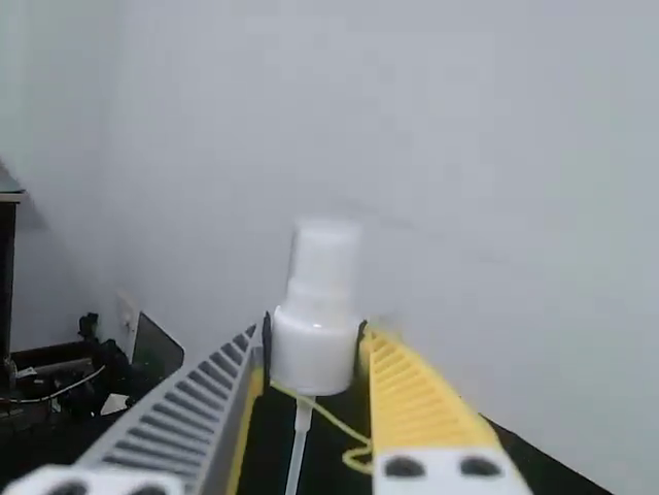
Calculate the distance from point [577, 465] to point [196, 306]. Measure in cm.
It's about 82.4 centimeters.

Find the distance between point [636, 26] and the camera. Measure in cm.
The depth is 53.0 centimeters.

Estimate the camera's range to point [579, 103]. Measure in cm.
Estimated at 57.5 centimeters.

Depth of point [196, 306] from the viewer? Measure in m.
The camera is 1.126 meters from point [196, 306].

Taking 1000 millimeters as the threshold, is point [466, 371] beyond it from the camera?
no

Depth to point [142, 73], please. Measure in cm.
Maybe 115.4 centimeters.

